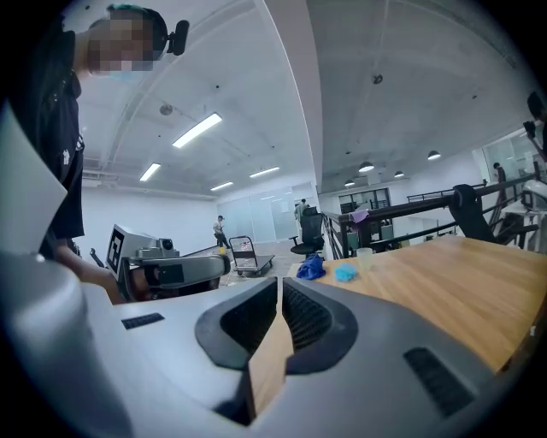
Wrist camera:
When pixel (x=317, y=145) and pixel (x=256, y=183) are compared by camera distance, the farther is pixel (x=256, y=183).
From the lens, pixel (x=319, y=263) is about 0.64 m away.
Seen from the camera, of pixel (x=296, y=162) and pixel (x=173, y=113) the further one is pixel (x=296, y=162).
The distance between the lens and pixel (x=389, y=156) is 4.43 m.
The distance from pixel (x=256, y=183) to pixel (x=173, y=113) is 4.44 m.
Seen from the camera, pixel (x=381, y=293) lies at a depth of 0.34 m.
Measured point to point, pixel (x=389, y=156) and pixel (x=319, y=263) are 6.81 m apart.
